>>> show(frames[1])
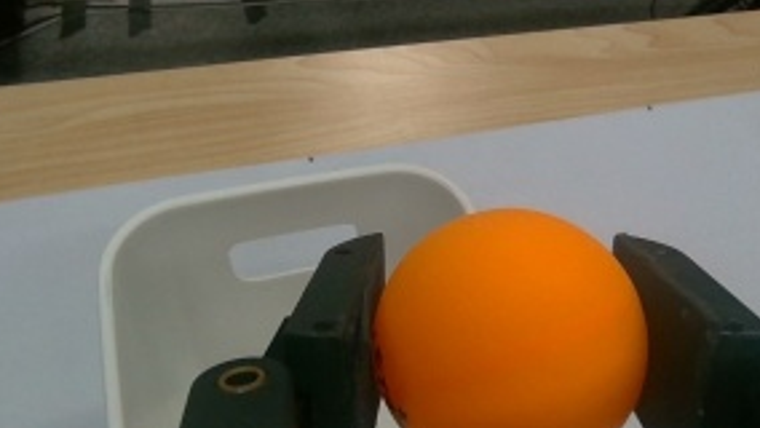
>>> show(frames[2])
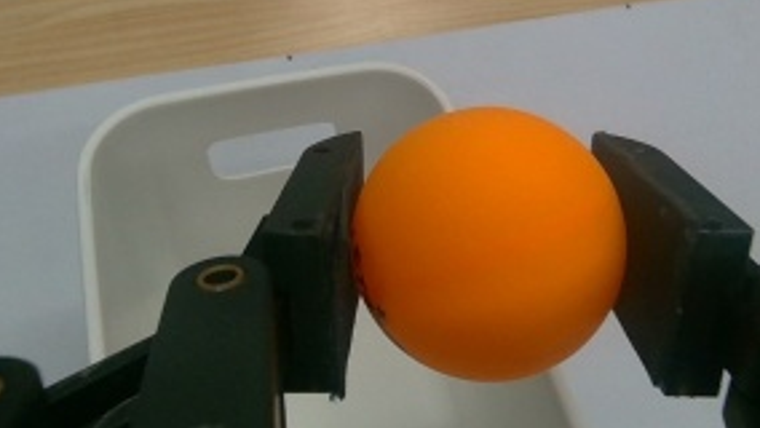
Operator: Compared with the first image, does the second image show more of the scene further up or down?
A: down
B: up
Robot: A
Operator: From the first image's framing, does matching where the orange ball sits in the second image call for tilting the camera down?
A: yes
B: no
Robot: A
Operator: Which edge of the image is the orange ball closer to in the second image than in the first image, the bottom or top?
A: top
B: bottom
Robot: A
